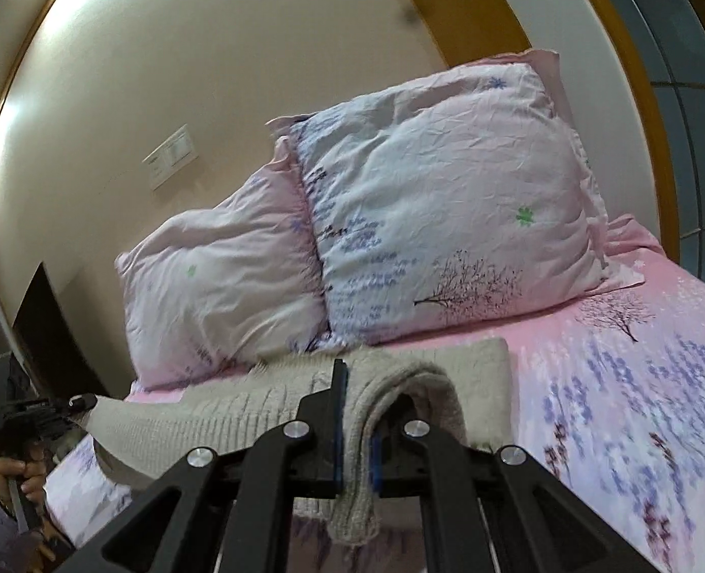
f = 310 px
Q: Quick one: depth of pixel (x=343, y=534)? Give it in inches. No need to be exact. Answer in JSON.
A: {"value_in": 3}
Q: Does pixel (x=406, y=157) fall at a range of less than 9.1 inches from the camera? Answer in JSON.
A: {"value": false}
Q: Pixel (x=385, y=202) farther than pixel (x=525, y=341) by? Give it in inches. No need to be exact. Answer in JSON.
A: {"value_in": 3}
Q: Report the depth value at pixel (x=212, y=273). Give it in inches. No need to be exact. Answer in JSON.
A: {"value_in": 19}
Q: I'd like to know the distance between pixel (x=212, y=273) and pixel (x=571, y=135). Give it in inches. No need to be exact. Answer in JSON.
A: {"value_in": 24}
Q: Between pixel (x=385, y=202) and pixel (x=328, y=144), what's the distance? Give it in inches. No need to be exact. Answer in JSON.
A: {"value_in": 5}
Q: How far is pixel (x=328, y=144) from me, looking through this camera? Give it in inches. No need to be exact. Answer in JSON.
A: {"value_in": 17}
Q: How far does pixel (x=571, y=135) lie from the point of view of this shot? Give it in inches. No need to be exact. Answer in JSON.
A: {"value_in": 13}
